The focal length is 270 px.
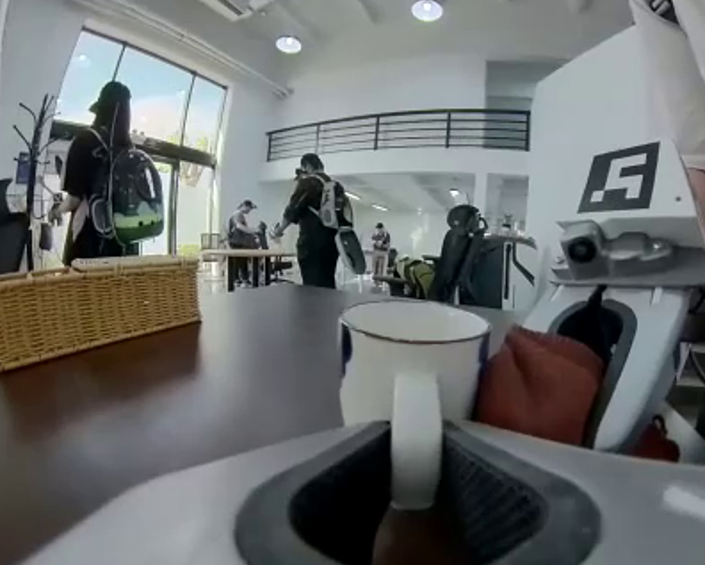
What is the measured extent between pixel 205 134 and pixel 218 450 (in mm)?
6926

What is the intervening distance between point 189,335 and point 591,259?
454mm

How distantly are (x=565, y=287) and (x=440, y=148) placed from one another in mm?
5414

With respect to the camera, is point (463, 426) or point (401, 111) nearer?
point (463, 426)

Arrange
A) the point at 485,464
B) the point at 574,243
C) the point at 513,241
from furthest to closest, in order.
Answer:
the point at 513,241, the point at 574,243, the point at 485,464

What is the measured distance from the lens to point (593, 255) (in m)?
0.12

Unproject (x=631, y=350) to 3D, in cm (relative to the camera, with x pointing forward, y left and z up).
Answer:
(8.1, -12.7, -3.2)

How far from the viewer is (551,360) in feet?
0.31

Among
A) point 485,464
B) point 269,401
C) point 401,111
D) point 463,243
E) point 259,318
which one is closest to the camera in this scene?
point 485,464

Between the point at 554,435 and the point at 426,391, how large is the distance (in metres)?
0.06

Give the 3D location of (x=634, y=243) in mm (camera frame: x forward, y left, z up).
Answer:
(100, -156, 24)

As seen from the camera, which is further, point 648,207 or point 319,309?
point 319,309

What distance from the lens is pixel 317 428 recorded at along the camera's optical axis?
7.16 inches

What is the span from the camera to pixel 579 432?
0.254 feet

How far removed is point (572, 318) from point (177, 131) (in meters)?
6.82

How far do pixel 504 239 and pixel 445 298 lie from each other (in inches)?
49.81

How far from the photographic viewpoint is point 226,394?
0.734 ft

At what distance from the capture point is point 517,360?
101 millimetres

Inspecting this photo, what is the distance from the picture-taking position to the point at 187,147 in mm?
5113

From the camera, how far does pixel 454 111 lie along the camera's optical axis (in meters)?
4.36

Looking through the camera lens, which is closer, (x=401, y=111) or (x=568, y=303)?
(x=568, y=303)

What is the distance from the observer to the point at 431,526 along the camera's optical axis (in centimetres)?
10.2

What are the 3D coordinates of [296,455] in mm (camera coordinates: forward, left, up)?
(78, 19, -54)
